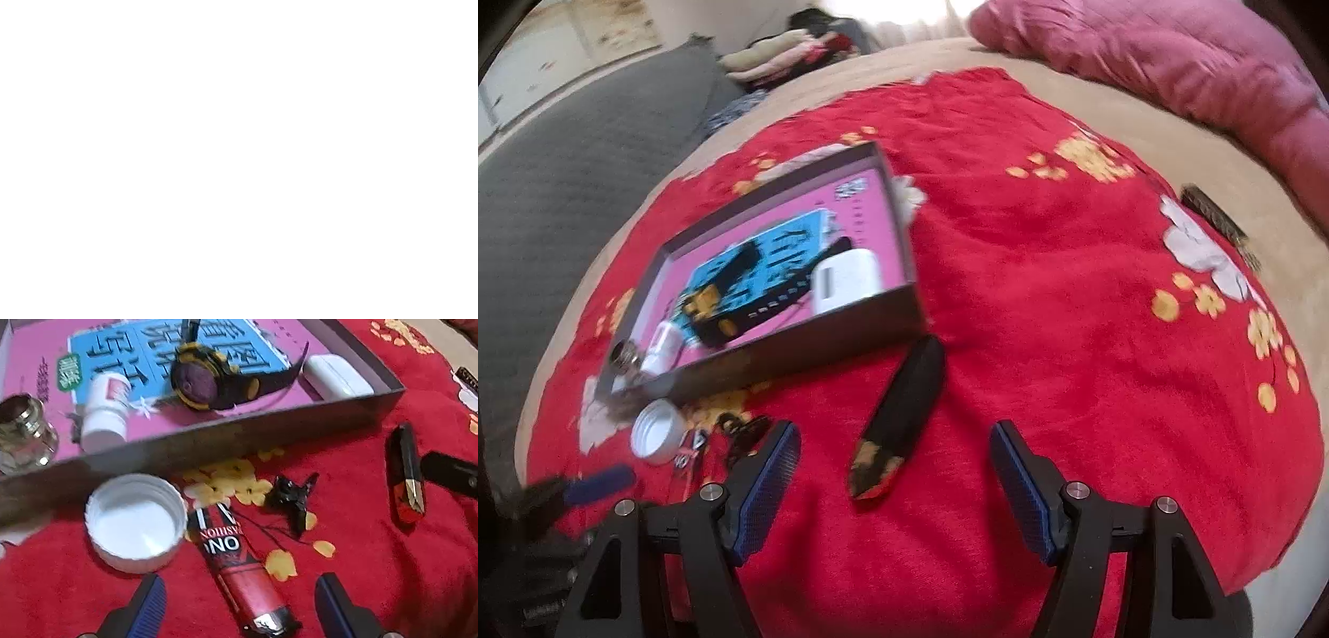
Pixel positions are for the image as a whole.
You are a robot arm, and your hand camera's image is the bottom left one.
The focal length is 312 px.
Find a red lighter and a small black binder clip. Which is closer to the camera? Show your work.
Red lighter: pixel (240, 574), depth ≈ 14.3 cm
Small black binder clip: pixel (292, 493), depth ≈ 17.6 cm
Comparison: 14.3 < 17.6
Closer: red lighter
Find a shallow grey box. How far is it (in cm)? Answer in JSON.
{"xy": [246, 433], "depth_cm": 17.0}
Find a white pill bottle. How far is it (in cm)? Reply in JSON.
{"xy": [105, 412], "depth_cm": 15.0}
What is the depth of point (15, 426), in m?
0.12
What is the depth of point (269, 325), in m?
0.27
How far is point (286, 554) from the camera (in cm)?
16.1
